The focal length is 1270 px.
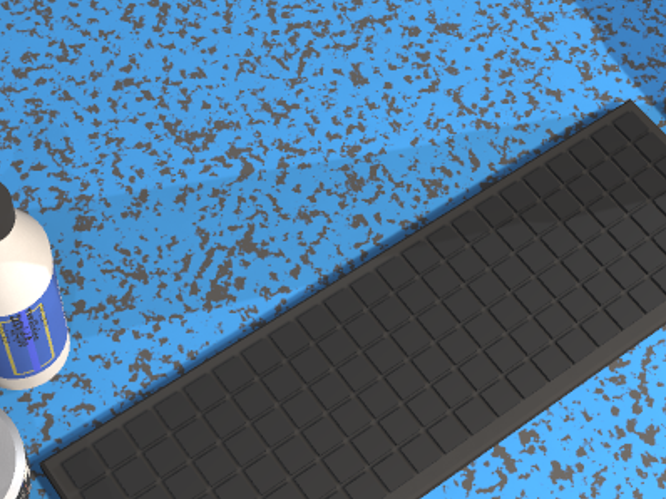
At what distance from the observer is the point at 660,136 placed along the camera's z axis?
0.804 metres

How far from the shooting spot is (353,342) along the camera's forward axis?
713mm

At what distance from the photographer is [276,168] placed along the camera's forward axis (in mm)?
783

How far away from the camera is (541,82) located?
835 mm

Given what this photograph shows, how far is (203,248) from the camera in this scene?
29.55 inches

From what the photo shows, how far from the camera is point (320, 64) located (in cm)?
82.6

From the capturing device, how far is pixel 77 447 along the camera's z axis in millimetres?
668
